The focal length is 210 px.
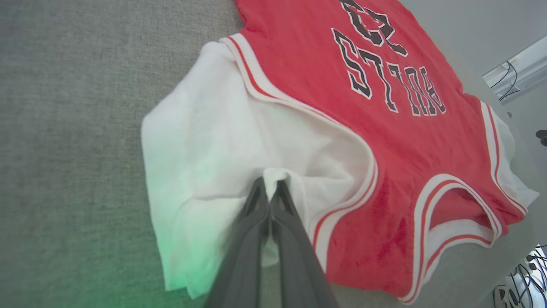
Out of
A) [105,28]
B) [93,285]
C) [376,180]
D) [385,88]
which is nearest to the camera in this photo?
[93,285]

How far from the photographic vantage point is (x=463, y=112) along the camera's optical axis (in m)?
0.240

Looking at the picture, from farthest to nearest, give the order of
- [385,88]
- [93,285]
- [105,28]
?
[385,88]
[105,28]
[93,285]

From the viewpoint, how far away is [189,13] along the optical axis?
0.412ft

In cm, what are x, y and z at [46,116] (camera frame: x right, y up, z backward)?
(-8.8, 1.2, -7.9)

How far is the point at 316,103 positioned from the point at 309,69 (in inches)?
1.06

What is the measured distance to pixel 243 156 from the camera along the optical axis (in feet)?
0.323

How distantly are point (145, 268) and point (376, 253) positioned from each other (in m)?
0.117

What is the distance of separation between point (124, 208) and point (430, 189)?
19.2cm

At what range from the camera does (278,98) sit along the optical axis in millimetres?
117

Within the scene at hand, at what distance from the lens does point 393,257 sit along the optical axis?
122 mm

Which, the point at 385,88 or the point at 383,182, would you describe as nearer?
the point at 383,182

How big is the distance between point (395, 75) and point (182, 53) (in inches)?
7.43

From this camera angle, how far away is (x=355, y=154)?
122mm

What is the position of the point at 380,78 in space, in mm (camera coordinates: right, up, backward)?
(96, 61, -183)

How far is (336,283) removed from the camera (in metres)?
0.107

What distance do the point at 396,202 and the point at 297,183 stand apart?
8.2 centimetres

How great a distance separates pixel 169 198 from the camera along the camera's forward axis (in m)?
0.084

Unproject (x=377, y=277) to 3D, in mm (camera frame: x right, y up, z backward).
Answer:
(60, -74, -117)

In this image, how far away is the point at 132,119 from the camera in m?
0.091

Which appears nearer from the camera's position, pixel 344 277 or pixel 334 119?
pixel 344 277

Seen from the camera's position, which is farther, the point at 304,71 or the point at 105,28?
the point at 304,71

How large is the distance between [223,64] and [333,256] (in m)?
0.116
